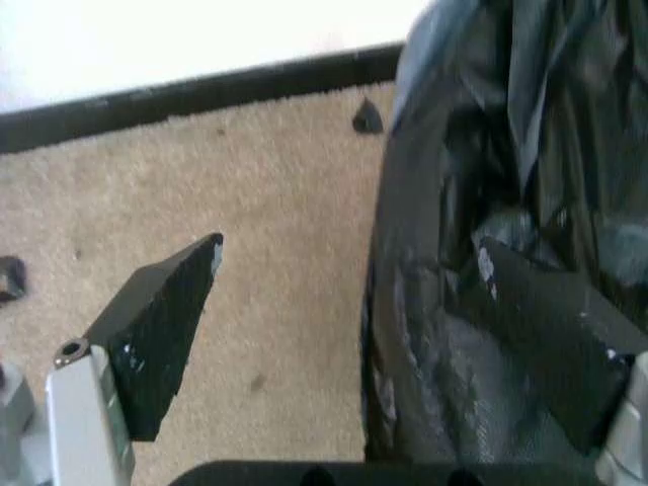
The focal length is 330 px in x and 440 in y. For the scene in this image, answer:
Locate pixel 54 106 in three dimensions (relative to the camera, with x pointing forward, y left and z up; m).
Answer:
(0.460, 0.379, 0.144)

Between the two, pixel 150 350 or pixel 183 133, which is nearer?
pixel 150 350

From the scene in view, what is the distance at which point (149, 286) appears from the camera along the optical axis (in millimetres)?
91

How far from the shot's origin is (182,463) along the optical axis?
0.381 meters

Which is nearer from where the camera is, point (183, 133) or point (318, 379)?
point (318, 379)

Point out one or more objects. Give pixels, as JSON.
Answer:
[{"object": "bag", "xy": [486, 201]}]

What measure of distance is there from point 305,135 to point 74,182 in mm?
350

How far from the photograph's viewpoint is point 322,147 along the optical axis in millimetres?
489

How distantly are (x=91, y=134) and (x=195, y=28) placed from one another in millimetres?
232

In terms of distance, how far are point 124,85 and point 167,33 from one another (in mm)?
102

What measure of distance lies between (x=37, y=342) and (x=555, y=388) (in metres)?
0.558

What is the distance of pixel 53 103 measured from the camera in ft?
1.502

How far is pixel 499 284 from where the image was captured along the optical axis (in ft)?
0.366

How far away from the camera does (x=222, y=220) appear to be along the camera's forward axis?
466mm

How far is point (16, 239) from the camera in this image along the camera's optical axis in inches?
18.32

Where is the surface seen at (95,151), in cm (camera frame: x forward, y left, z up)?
(49.7, 34.5, 10.4)

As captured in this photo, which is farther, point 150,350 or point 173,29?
point 173,29

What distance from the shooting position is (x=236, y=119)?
19.86 inches
